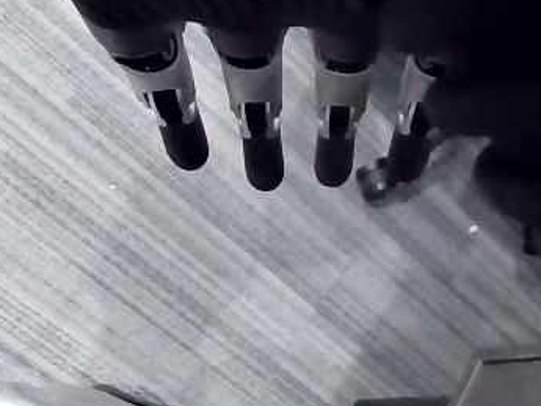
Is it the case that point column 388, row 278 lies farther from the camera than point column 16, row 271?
yes
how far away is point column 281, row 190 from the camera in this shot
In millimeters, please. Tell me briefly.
Maybe 663 mm.
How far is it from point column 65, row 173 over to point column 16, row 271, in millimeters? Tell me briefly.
About 122 mm.
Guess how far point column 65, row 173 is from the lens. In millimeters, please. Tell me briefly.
The depth is 607 mm.
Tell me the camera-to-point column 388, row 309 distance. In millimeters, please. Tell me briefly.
Looks like 654 mm.
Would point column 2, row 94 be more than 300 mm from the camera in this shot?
yes
